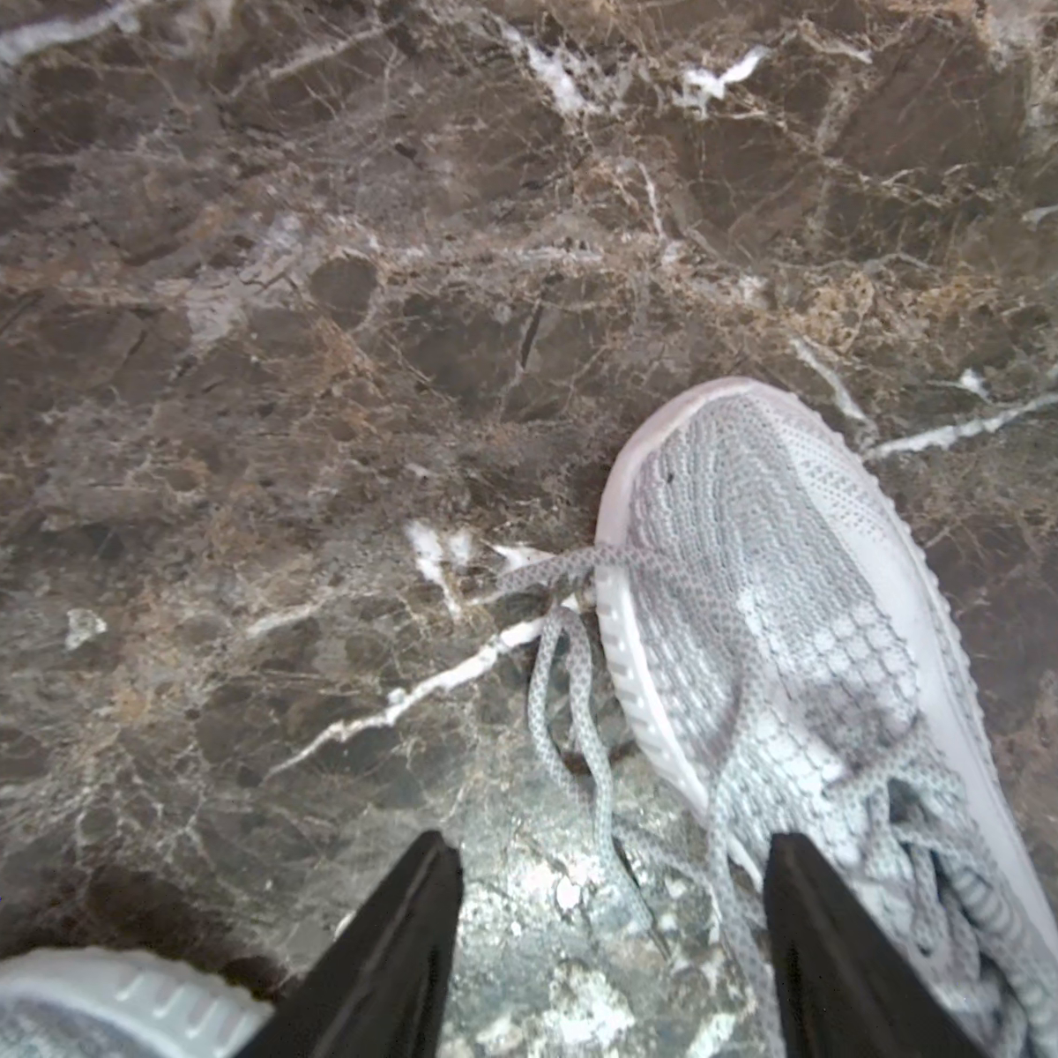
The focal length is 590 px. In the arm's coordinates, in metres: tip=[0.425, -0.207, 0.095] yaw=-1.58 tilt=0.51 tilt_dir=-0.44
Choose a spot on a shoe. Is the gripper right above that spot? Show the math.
Shoe: pixel (47, 1004)
Going straight down, the gripper lands at: (551, 711)
Gap right in the picture ≈ -0.113 m
Gap up in the picture ≈ -0.046 m
Picture right, in the arm's axes = (cos(yaw), sin(yaw)) = (cos(-1.58), sin(-1.58)) = (-0.009, -1.000)
Picture up, in the arm's axes = (-sin(yaw), cos(yaw)) = (1.000, -0.009)
Move = gap right × picture right + gap up × picture up = -0.113 × (-0.009, -1.000) + (-0.046) × (1.000, -0.009) = (-0.045, 0.113) m
Target = tip + move = (0.425, -0.207) + (-0.045, 0.113) = (0.380, -0.094) m
Distance to move = √((-0.045)² + 0.113²) = 0.122 m
Lined up (within 0.02 m)? 0.122 ≥ 0.02, so no
